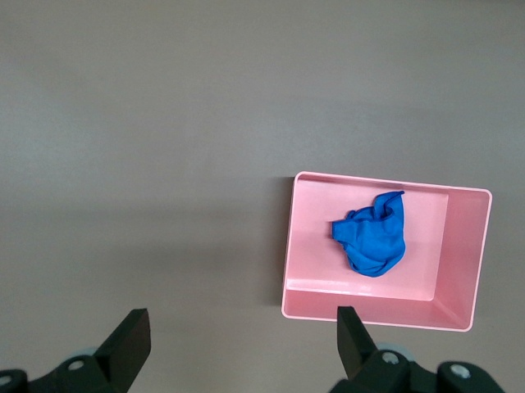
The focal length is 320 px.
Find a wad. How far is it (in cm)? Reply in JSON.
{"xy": [373, 234], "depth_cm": 56.6}
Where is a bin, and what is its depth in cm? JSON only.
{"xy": [369, 305], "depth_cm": 58.6}
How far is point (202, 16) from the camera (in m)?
0.576
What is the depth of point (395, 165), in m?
0.605
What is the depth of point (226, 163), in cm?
59.9
